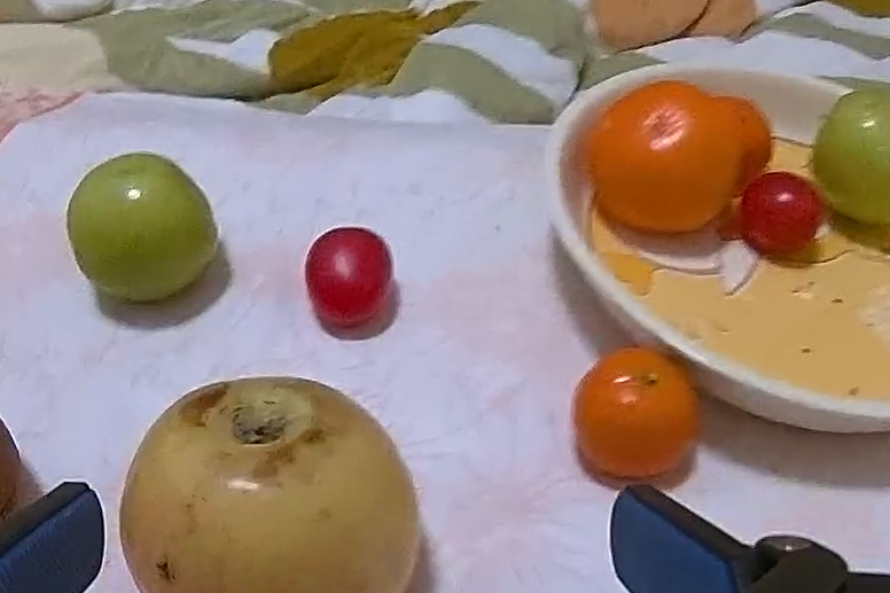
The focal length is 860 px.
When sorting by increasing size, is it an error if the red cherry tomato located at x=782, y=211 comes later than the large yellow apple located at x=272, y=521?
=> Yes
Which would be easier to squeeze onto a nearly full shelf, the red cherry tomato located at x=782, y=211 or the large yellow apple located at x=272, y=521?
=> The red cherry tomato
Using a depth slice that isolates whichever of the red cherry tomato located at x=782, y=211 and the large yellow apple located at x=272, y=521 is nearer, would the slice contain the large yellow apple located at x=272, y=521?
=> Yes
Which side should I shove the small green fruit located at x=874, y=156 from, right or left, so it slides out of the frame across the more distant side edge?
=> Right
If you spun the picture half a turn, which of the large yellow apple located at x=272, y=521 or the red cherry tomato located at x=782, y=211 would sit higher in the frame?
=> The large yellow apple
From the camera's view, is it untrue that the green apple located at x=142, y=228 is not to the left of the red cherry tomato located at x=782, y=211?
=> Yes
